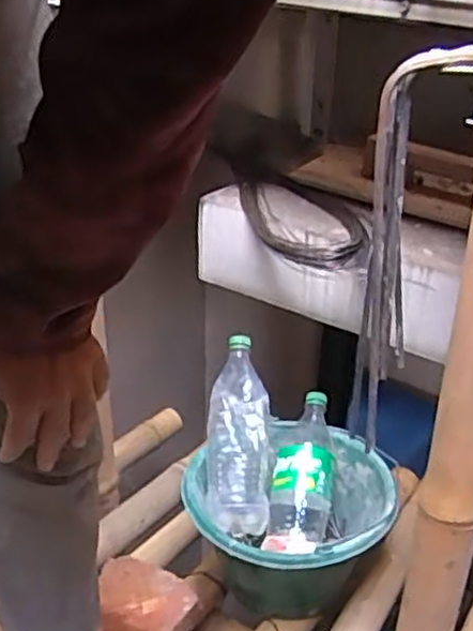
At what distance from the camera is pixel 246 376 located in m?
0.929

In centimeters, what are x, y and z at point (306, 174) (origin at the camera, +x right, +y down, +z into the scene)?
(11.1, -20.7, 106.4)

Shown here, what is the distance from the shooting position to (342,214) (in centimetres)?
95.3

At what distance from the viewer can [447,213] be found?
0.942 meters

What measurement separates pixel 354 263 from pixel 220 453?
0.300 metres

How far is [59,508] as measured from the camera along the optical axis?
59.6 centimetres

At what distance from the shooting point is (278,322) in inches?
57.79

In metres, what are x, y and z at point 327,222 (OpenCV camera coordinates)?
(0.130, -0.124, 0.958)

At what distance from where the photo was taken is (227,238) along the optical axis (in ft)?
3.444

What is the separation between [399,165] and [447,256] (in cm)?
29.3

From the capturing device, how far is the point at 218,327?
1.528 m

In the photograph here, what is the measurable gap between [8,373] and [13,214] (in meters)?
0.112

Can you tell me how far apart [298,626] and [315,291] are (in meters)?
0.458

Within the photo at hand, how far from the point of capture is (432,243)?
0.864m

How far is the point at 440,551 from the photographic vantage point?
682 mm

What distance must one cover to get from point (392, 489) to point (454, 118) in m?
0.503

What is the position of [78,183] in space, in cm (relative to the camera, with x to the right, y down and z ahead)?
(-8.8, -7.2, 42.0)
